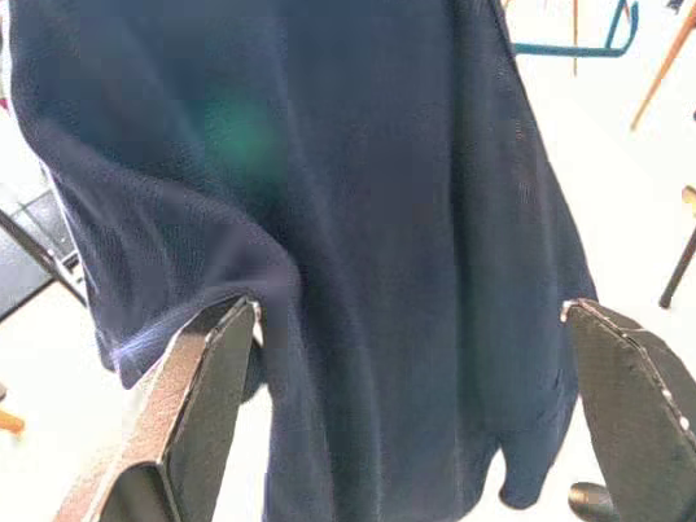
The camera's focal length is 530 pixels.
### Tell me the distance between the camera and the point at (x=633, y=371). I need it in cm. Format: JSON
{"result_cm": 8.2}

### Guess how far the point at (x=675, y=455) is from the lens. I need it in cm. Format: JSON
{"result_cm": 7.1}

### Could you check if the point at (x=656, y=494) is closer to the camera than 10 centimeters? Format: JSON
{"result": true}

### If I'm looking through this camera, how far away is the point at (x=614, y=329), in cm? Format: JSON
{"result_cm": 8.9}

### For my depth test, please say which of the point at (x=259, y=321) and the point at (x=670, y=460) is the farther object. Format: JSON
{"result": "point at (x=259, y=321)"}

